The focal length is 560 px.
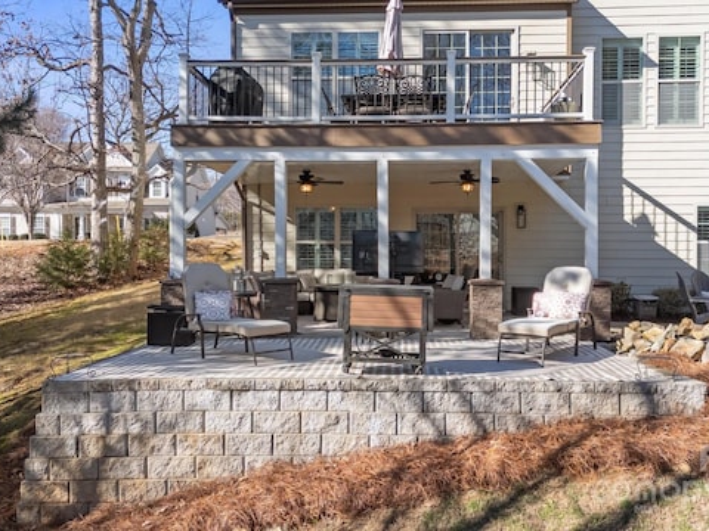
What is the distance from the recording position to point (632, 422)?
465 centimetres

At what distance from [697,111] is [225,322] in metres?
9.14

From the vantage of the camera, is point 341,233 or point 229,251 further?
point 229,251

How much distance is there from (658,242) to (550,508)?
7.77 meters

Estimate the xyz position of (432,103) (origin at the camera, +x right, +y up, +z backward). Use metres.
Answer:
(1.17, 2.43, -8.42)

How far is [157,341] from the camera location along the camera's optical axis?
684cm

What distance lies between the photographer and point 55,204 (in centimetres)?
3256

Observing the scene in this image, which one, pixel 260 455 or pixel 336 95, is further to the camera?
pixel 336 95

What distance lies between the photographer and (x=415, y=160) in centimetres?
773

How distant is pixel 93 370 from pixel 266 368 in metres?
1.58

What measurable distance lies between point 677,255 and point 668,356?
497cm

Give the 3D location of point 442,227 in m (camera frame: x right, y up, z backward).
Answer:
(1.76, 0.75, -11.17)

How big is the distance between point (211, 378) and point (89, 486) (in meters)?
1.34

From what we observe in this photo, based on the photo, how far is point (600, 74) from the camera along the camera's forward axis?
395 inches

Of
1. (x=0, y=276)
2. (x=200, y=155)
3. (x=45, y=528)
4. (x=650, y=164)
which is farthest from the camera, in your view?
(x=0, y=276)

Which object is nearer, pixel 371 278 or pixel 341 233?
pixel 371 278

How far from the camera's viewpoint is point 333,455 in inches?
188

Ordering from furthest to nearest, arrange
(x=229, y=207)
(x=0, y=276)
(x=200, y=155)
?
1. (x=229, y=207)
2. (x=0, y=276)
3. (x=200, y=155)

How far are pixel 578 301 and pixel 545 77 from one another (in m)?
5.35

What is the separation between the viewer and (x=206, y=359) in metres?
6.00

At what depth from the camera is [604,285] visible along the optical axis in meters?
7.10

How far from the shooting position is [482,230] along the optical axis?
7.44 m

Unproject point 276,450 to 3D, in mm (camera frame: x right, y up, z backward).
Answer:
(-654, -1569, -4800)
